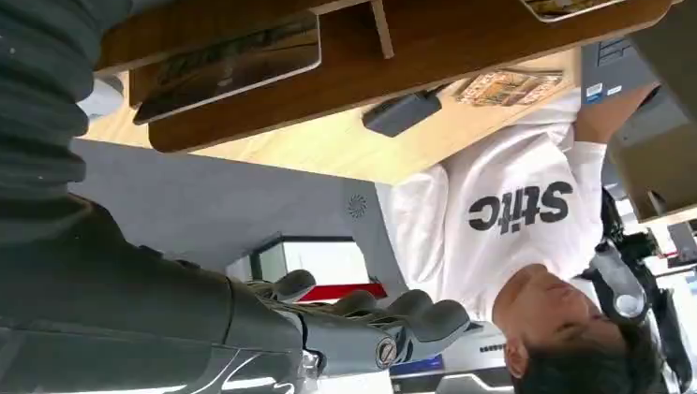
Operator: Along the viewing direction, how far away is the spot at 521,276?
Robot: About 726 mm
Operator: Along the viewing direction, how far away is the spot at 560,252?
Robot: About 755 mm
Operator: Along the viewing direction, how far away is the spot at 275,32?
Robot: About 129 mm
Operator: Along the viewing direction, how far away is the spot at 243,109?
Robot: About 156 mm
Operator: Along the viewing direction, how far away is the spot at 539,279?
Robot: About 709 mm
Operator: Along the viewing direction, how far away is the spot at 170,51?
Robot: About 134 mm
